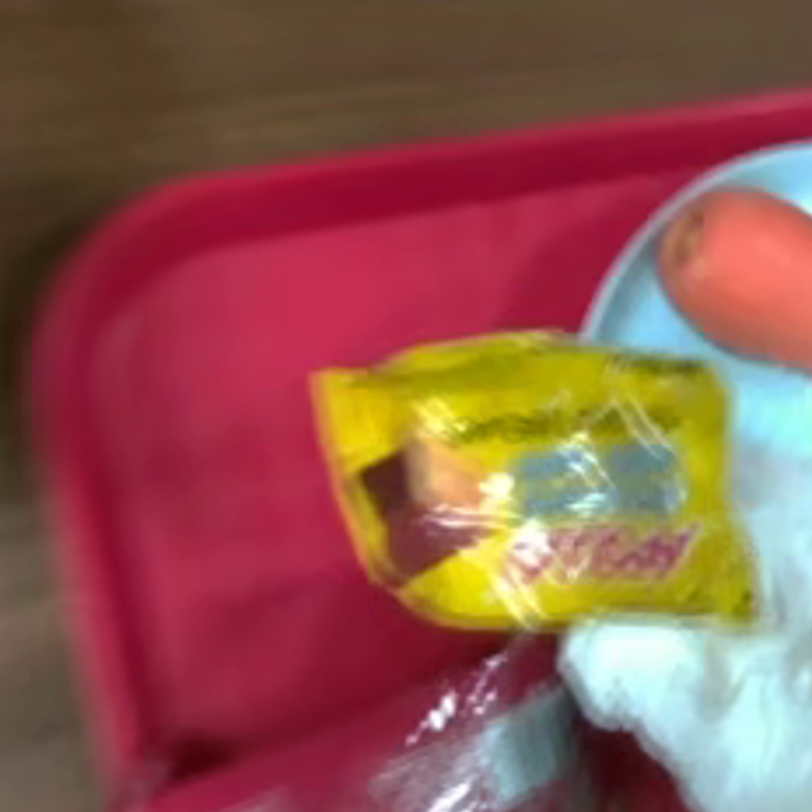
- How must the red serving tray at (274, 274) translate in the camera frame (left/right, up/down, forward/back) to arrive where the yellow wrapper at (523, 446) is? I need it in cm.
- 5.8 cm to the right / 3.6 cm down / 7.0 cm back
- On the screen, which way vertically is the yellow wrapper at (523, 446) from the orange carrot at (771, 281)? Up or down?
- down
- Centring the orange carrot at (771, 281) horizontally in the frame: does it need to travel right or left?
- left
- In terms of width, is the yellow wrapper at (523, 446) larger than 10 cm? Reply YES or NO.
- NO
